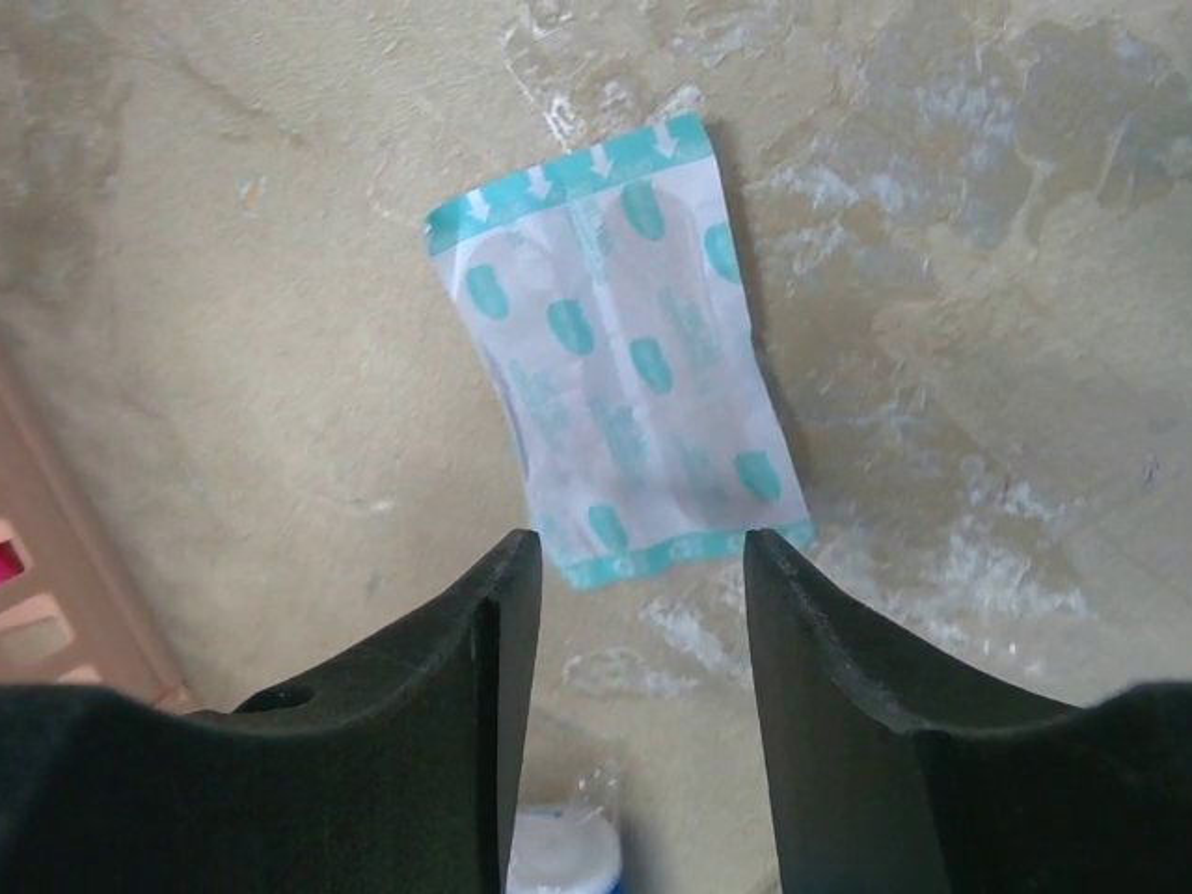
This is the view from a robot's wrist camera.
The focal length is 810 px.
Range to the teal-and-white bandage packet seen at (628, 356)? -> Roughly 6.4 in from the viewpoint.
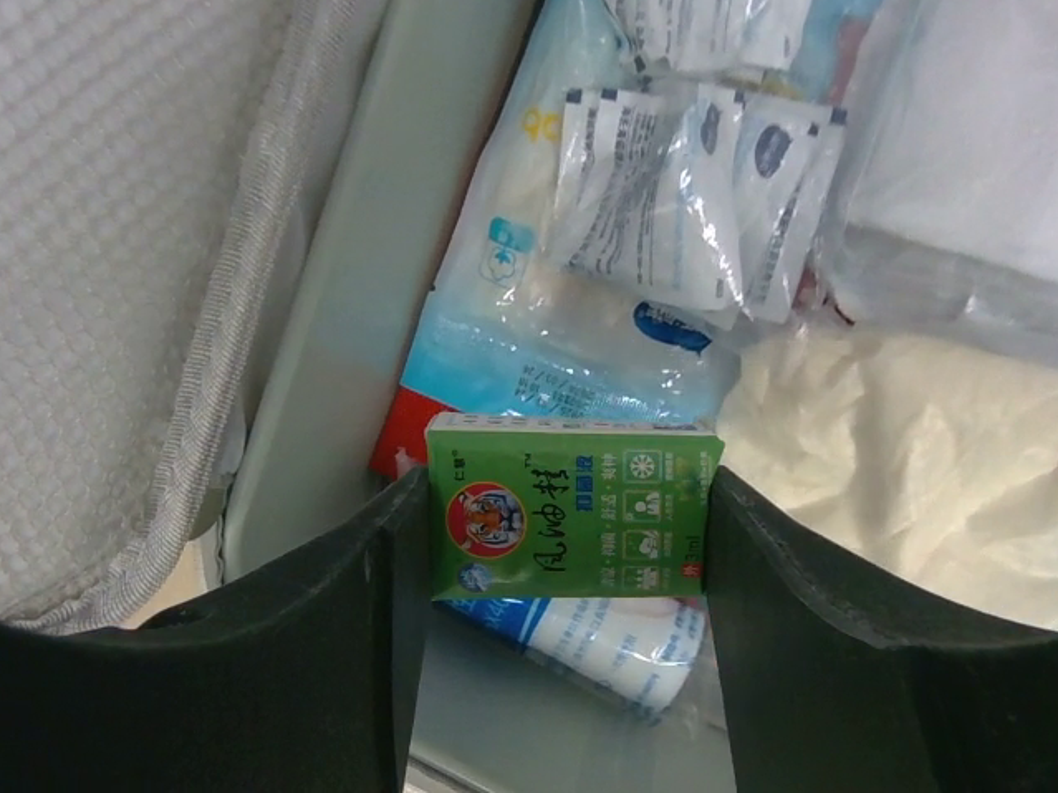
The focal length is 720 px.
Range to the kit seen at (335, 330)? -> Roughly 6.6 in from the viewpoint.
